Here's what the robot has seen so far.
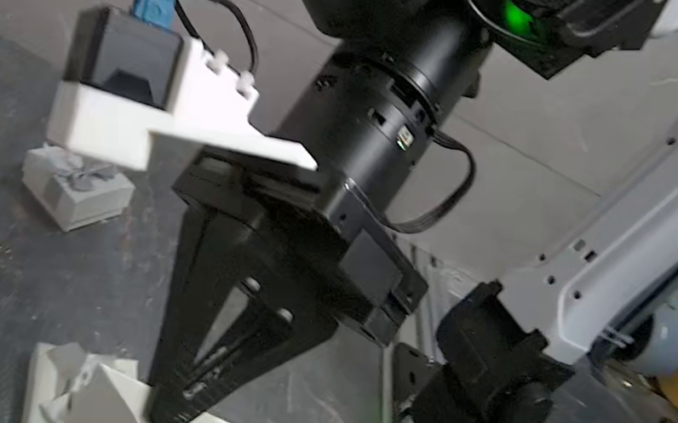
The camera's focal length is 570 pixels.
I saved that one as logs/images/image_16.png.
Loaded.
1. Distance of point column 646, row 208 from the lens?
About 43.4 cm.
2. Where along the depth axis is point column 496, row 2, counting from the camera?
About 23.5 cm.
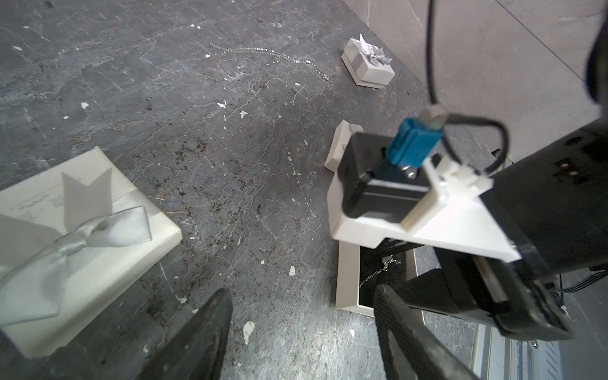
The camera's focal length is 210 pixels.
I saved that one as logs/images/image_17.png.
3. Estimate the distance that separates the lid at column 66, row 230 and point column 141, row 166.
About 7.6 cm.
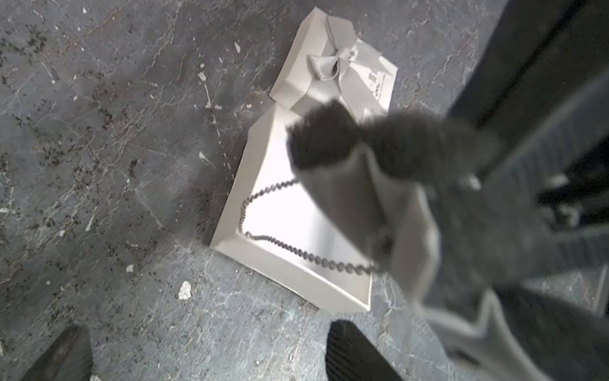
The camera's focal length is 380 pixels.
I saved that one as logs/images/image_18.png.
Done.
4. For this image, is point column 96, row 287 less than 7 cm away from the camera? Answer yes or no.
No.
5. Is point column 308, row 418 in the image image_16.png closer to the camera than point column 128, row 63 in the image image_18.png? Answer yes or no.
No.
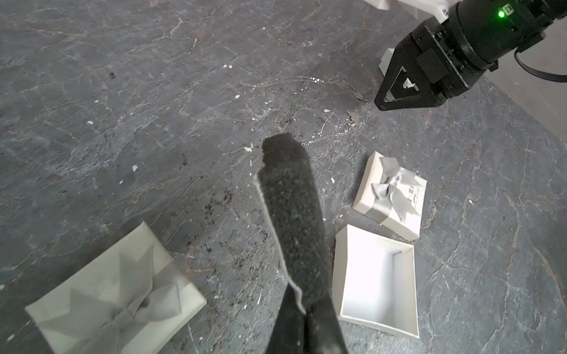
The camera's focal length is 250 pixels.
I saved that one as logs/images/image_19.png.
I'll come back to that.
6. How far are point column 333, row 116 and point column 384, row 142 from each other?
About 8.0 cm.
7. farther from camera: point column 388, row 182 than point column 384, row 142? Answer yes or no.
No.
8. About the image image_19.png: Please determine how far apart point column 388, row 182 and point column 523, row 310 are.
About 19.7 cm.
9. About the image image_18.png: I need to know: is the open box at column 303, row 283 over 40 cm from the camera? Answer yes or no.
No.
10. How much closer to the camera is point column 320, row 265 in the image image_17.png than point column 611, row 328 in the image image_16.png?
27.6 cm.
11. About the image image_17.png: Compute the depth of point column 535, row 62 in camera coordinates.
About 45.7 cm.
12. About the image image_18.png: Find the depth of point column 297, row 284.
About 19.9 cm.
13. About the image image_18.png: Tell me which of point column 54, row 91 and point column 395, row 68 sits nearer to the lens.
Point column 54, row 91.
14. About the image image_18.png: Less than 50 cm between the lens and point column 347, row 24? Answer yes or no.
Yes.
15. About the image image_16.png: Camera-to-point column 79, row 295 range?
About 44.3 cm.
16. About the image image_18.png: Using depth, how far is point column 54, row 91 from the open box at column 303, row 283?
About 15.3 cm.
